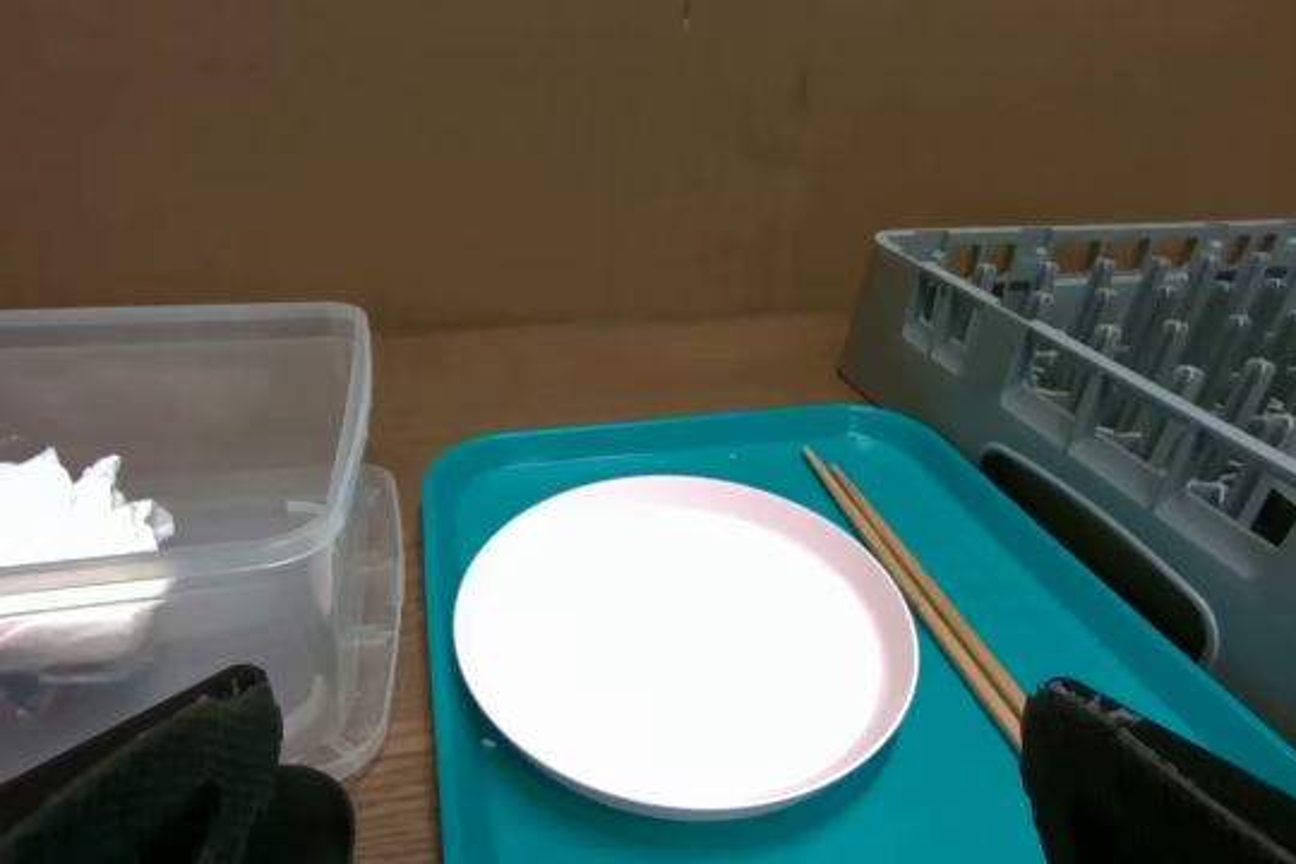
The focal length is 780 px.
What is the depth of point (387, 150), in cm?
52.8
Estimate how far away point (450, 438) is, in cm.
46.6
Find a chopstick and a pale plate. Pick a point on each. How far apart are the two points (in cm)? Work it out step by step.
Chopstick: at (980, 670), depth ≈ 32.3 cm
Pale plate: at (687, 649), depth ≈ 32.3 cm
Gap in the image plane ≈ 12.2 cm
Depth gap = 32.3 − 32.3 = 0.0 cm
Distance = √(gap in the image plane² + depth gap²) = √(12.2² + 0.0²) = 12.2 cm
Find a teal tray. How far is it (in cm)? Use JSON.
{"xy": [927, 805], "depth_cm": 27.2}
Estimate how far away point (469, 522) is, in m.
0.394
